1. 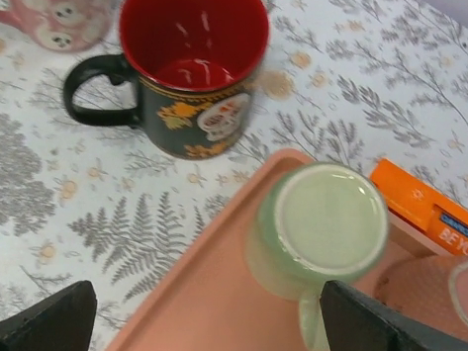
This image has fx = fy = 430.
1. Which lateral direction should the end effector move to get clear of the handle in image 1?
Right.
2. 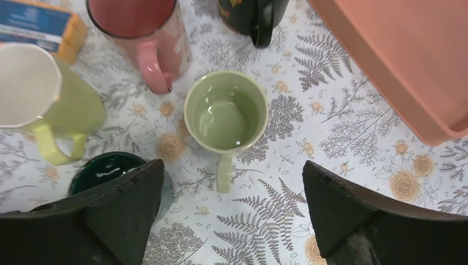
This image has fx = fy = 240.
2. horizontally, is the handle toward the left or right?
Left.
